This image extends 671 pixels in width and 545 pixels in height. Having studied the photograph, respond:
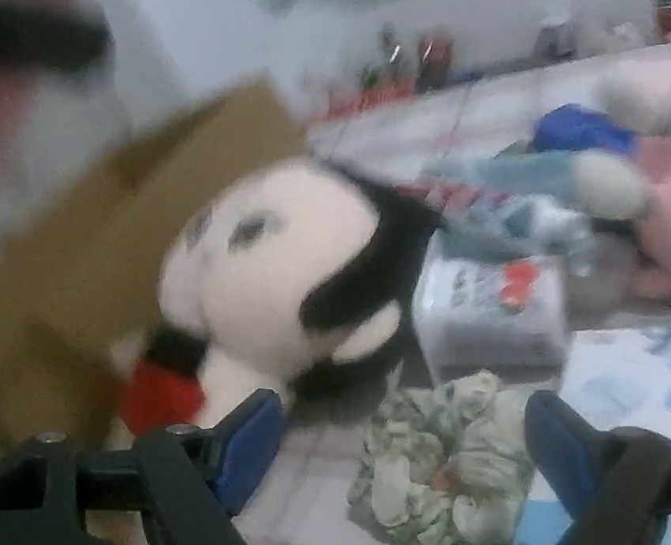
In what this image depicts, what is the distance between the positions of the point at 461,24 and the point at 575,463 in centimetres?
168.5

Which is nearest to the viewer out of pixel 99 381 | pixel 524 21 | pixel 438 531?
pixel 438 531

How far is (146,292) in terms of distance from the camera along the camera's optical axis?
0.43m

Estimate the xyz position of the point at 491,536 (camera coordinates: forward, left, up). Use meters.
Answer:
(0.204, -0.057, -0.101)

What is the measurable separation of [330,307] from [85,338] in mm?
202

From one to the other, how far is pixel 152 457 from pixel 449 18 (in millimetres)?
1699

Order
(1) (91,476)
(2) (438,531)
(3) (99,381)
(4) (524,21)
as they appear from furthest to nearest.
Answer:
(4) (524,21) → (3) (99,381) → (2) (438,531) → (1) (91,476)

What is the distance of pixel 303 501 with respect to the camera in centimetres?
27.4

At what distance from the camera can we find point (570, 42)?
4.900ft

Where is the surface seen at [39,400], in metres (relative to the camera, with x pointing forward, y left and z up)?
(0.338, 0.190, -0.079)

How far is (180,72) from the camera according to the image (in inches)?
71.20

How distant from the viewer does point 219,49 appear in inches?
71.72

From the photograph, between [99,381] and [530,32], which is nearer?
[99,381]

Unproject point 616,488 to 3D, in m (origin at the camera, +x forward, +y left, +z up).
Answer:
(0.071, -0.038, -0.030)

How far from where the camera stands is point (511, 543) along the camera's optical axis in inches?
7.62

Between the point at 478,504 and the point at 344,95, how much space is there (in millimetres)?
1714

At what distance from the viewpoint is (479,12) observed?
5.035ft

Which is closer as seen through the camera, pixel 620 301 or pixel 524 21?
pixel 620 301

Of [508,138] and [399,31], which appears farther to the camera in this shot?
[399,31]

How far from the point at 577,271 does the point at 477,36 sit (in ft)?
4.97

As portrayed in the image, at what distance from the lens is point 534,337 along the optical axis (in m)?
0.25

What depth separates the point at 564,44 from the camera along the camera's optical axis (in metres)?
1.50

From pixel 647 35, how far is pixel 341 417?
158.2 cm
